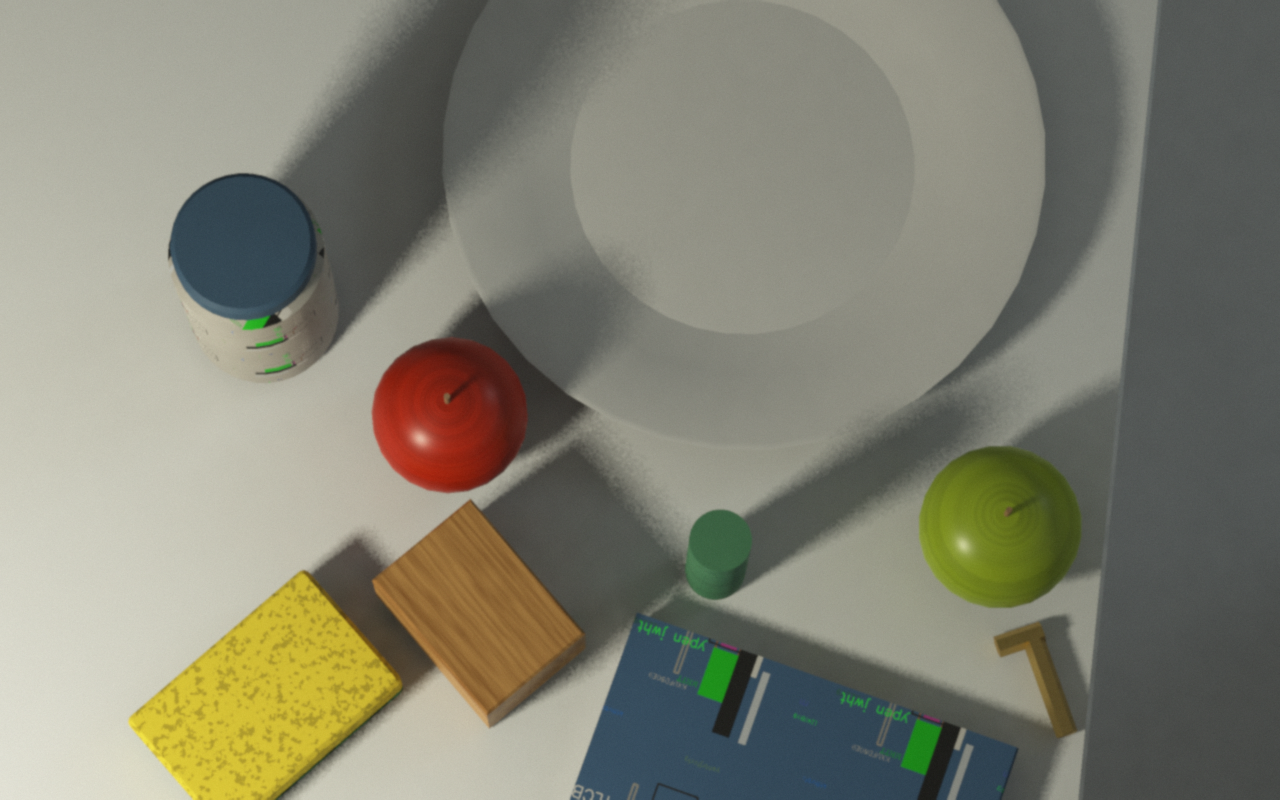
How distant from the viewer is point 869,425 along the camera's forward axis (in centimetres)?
190.1

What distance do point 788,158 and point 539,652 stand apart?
0.249 metres

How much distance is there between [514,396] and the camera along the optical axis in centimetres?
185.4

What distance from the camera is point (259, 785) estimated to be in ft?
6.038

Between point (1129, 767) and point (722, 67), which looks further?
point (1129, 767)

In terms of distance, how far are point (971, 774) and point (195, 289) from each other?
38.3 centimetres

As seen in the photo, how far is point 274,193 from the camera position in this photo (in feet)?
5.848

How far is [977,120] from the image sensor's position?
6.279ft

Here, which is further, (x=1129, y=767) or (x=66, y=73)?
(x=1129, y=767)

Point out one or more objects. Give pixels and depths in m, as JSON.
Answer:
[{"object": "plate", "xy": [744, 202], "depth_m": 1.916}, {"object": "block", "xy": [480, 613], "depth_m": 1.838}]

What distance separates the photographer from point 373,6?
1.935 m

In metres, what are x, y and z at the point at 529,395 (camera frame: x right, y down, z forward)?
(-0.047, -0.002, 1.902)

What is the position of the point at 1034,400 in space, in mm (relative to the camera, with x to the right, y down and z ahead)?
(169, 0, 1904)

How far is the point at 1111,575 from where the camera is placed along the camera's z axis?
9.125 feet

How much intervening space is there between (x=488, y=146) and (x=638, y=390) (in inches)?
4.90

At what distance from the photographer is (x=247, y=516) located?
189.0cm

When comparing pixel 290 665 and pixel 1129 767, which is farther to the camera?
pixel 1129 767

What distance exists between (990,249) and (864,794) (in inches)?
9.43
